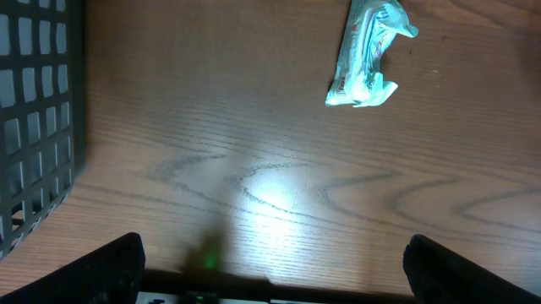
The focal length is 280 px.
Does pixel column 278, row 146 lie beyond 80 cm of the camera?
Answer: no
